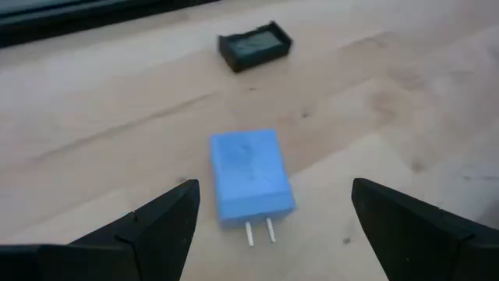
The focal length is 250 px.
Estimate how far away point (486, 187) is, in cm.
20.2
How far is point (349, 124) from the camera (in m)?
0.22
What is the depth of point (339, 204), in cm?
18.1
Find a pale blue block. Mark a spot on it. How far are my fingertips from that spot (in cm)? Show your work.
Where the fingertips would meet: at (275, 187), depth ≈ 11.0 cm
Pale blue block: at (251, 176), depth ≈ 16.0 cm
Ahead = object depth - fingertip depth = 16.0 - 11.0 = 5.0 cm
Right of the fingertips ≈ -1.0 cm
Down from the fingertips ≈ 0.2 cm
Distance = √(ahead² + right² + down²) = √(5.0² + (-1.0)² + 0.2²) = 5.1 cm
